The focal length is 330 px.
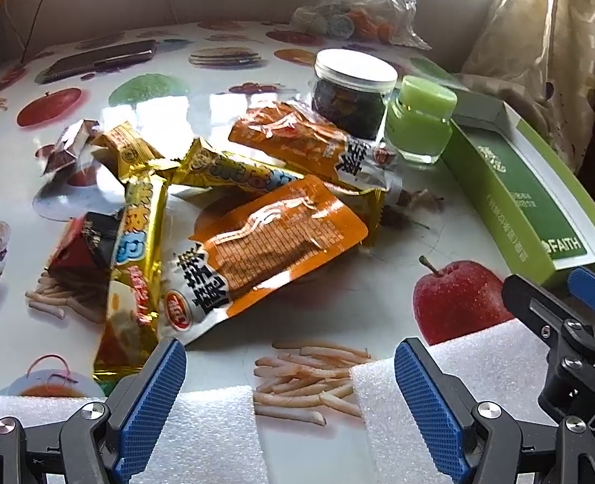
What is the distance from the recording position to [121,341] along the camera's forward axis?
0.124 metres

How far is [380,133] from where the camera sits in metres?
0.287

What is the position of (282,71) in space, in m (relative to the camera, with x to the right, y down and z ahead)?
(-0.017, -0.203, 0.359)

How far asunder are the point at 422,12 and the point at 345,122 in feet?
1.982

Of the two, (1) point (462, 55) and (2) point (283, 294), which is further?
(1) point (462, 55)

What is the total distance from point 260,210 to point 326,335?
75 millimetres

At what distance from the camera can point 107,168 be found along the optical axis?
0.701 feet

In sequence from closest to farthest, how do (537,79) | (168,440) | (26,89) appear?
(168,440) < (26,89) < (537,79)

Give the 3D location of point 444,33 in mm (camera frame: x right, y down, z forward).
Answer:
(361, -513, 643)

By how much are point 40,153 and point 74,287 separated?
15.9 cm

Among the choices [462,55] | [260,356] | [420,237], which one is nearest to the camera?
[260,356]

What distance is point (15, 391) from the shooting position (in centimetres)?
10.9

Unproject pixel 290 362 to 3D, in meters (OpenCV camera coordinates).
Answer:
(-0.003, 0.056, 0.149)

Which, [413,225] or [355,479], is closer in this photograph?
[355,479]

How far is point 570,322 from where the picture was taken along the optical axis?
0.306 feet

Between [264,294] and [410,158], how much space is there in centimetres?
18.0

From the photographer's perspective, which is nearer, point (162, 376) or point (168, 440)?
point (162, 376)

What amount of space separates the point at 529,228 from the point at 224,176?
20.3 centimetres

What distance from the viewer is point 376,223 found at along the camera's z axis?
0.648 ft

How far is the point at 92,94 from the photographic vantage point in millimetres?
289

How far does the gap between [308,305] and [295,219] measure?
45 mm

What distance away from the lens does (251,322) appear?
15.9cm

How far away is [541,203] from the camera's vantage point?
0.266m
